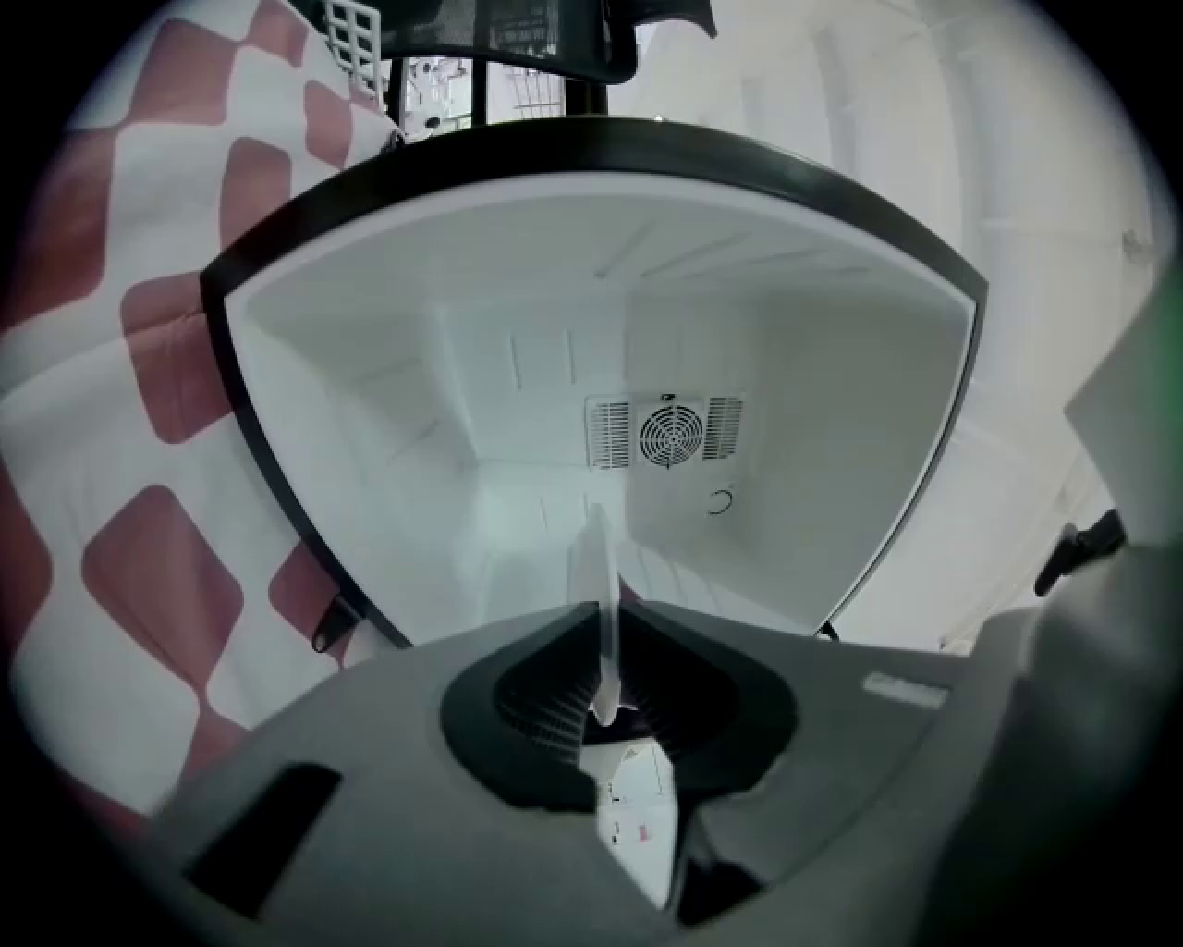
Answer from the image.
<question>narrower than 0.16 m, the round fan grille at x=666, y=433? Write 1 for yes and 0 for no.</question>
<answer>1</answer>
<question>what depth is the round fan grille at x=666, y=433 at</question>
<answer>35.2 cm.</answer>
